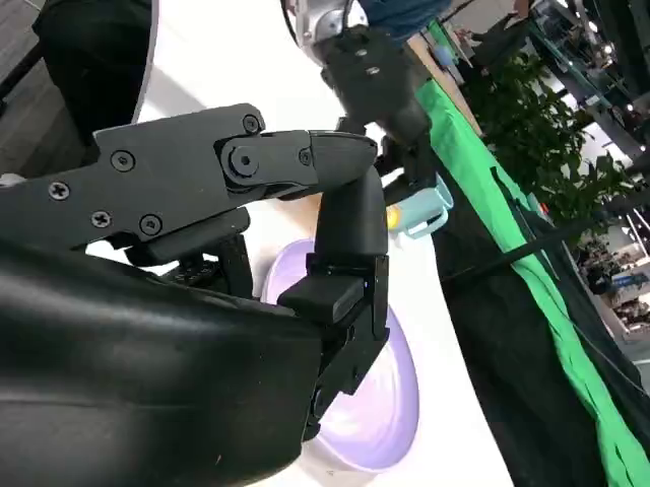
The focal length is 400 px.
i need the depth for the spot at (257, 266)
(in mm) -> 285 mm
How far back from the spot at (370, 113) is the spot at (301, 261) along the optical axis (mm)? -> 54 mm
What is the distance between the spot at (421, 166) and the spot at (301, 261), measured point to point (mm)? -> 115 mm
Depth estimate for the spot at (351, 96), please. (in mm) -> 255 mm
